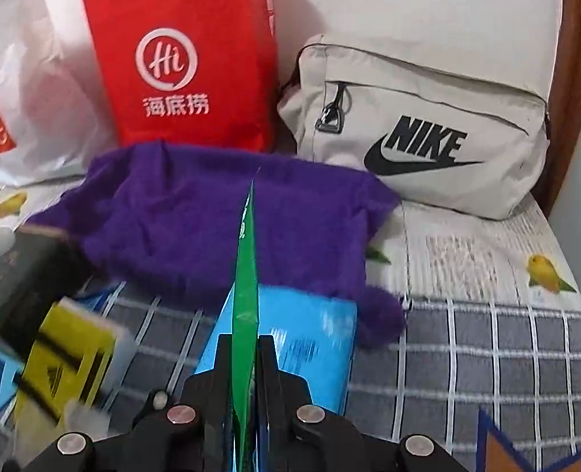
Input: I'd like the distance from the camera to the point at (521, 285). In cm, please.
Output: 30.8 cm
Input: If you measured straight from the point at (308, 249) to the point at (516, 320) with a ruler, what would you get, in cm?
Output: 21.2 cm
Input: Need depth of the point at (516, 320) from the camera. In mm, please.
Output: 261 mm
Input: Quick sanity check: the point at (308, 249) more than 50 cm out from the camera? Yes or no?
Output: no
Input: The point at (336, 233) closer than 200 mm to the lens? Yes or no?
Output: no
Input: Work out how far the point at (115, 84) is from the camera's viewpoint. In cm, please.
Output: 41.1 cm
